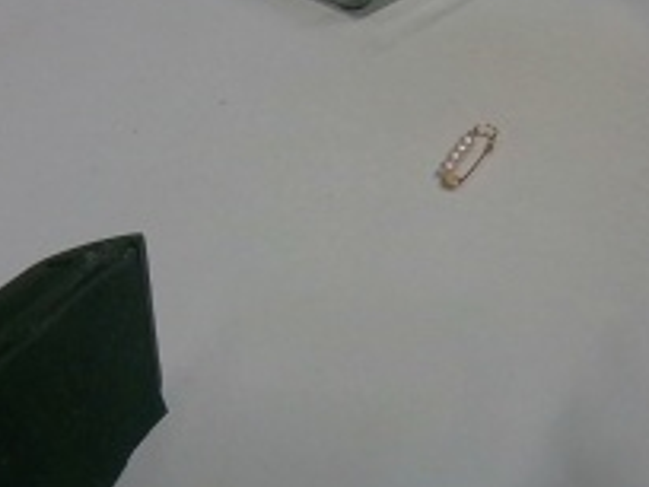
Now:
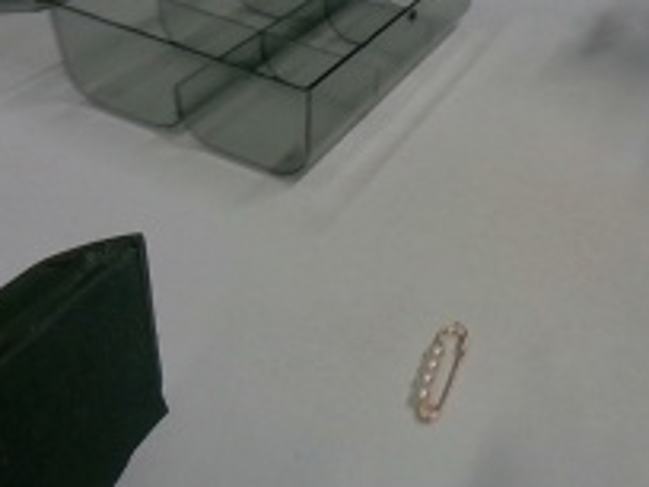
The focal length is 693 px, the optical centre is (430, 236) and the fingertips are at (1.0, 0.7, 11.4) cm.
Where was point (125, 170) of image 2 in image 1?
out of view
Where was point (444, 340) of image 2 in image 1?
[476, 139]
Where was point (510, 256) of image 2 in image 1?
[549, 91]
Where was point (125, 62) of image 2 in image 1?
out of view
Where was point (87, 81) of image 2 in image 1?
out of view
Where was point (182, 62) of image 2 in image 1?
out of view
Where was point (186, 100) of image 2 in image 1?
out of view
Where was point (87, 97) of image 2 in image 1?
out of view
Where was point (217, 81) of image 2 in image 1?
out of view
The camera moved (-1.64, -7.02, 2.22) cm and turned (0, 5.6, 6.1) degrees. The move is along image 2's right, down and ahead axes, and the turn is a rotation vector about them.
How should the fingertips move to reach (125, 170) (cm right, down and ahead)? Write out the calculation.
In image 1: out of view, so can't triangulate
Estimated depth ≈ 27.4 cm
Right of the camera = (x - centre x) * depth / focal length = (125 - 430) * 27.4 / 693 = -12.1 cm
Down from the camera = (y - centre y) * depth / focal length = (170 - 236) * 27.4 / 693 = -2.6 cm
Offset = (right, down, depth) - fingertips = (-12.1, -2.6, 27.4) - (1.0, 0.7, 11.4) = (-13.1, -3.3, 16.0) cm
Would the fingertips close on that exact spot? no
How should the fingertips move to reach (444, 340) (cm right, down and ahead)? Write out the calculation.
In image 1: (476, 139)
Lens distortion: small
With the camera's turn undone = (476, 139) rotated by (0, -5.6, -6.1) degrees = (398, 138)
Parallax in y = 138 - 340 = -202 px
Pixels from centre = 138 - 236 = -98 px
Depth = (focal length * move down - pixels from centre * move ahead) / parallax = (693 * (-7.02) - (-98) * 2.22) / (-202) = (-4864.86 - (-217.56)) / (-202) = -4647.3 / (-202) = 23.0 cm
Right of the camera = (x - centre x) * depth / focal length = (444 - 430) * 23.0 / 693 = 0.5 cm
Down from the camera = (y - centre y) * depth / focal length = (340 - 236) * 23.0 / 693 = 3.5 cm
Offset = (right, down, depth) - fingertips = (0.5, 3.5, 23.0) - (1.0, 0.7, 11.4) = (-0.5, 2.8, 11.6) cm
Would the fingertips close on that exact spot? no
